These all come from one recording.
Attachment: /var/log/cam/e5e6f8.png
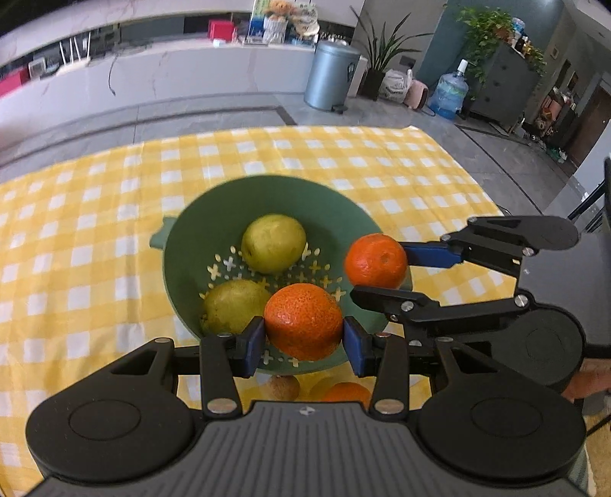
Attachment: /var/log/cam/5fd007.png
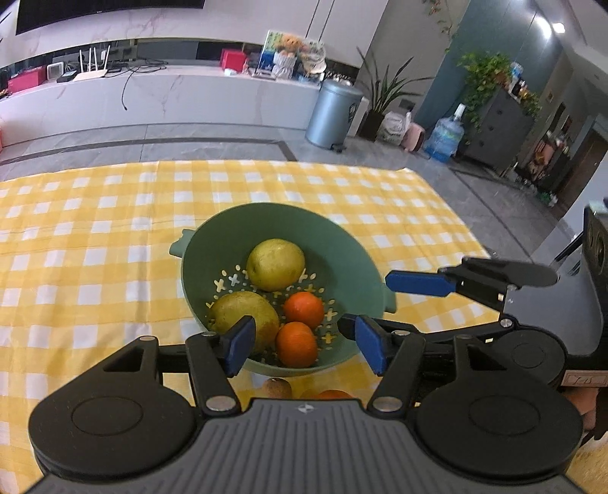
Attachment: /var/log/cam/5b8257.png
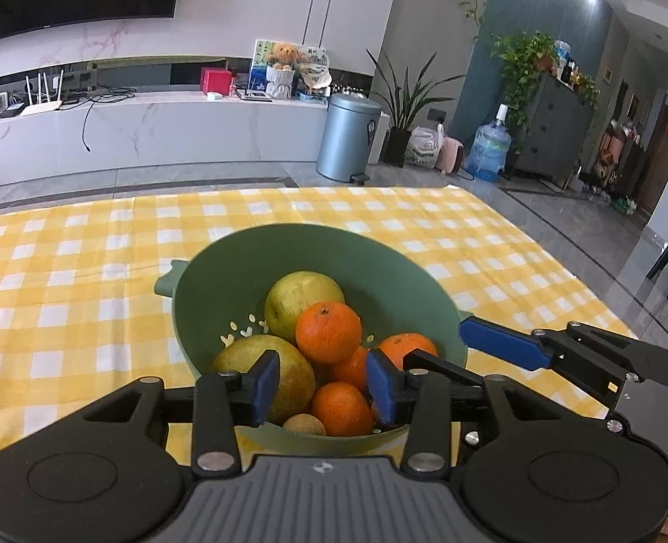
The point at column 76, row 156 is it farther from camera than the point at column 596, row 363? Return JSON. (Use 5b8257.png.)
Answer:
{"answer": true}
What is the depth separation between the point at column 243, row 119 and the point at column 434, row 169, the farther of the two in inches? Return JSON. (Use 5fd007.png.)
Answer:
{"answer_in": 22.0}
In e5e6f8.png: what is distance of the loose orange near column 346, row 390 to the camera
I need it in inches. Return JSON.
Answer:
{"answer_in": 8.3}
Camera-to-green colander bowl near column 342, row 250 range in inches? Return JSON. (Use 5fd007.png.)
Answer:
{"answer_in": 13.0}
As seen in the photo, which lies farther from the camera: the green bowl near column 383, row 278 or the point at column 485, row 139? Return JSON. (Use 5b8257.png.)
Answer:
{"answer": "point at column 485, row 139"}
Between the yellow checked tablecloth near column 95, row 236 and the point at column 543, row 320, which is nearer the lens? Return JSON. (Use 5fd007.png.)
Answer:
{"answer": "point at column 543, row 320"}
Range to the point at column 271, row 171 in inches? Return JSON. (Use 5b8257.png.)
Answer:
{"answer_in": 63.2}
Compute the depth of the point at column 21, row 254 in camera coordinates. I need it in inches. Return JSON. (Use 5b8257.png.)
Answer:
{"answer_in": 11.4}
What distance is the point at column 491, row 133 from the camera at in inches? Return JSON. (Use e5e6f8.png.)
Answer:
{"answer_in": 92.8}
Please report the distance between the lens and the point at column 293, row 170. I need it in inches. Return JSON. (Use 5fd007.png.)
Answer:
{"answer_in": 21.3}
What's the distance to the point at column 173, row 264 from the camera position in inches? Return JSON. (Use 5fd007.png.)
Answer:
{"answer_in": 12.4}
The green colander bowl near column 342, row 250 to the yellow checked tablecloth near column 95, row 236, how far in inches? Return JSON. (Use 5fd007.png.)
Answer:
{"answer_in": 12.8}
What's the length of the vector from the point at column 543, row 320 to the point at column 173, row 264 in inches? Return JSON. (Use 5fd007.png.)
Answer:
{"answer_in": 13.9}
